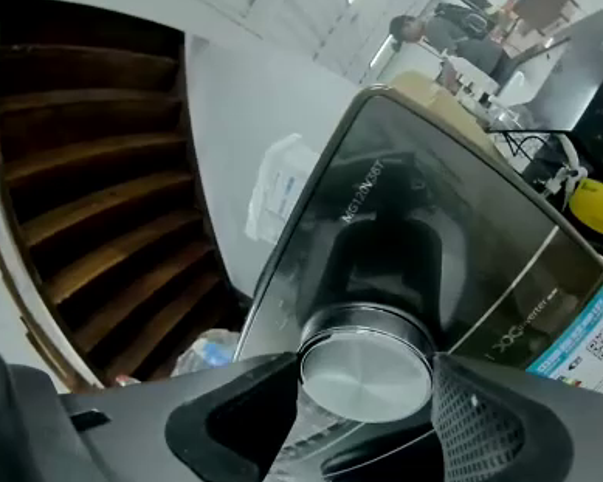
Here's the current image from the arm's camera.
does the spot at <161, 270> sit closer to the lens than the round silver dial at <363, 369> does
Format: JSON

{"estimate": false}

The spot at <313, 363> — depth in cm? Roughly is fine. Format: JSON

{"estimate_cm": 9}

distance from camera to the spot at <183, 53> in cm? Roughly is fine. Format: JSON

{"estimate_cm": 136}

How far is the round silver dial at <363, 369> from the spot at <183, 53> in cm? Roughly is fine. Format: JSON

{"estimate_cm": 205}

Which object, the spot at <279, 53> or the spot at <154, 284>, has more distance to the camera? Format: JSON

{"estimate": "spot at <279, 53>"}

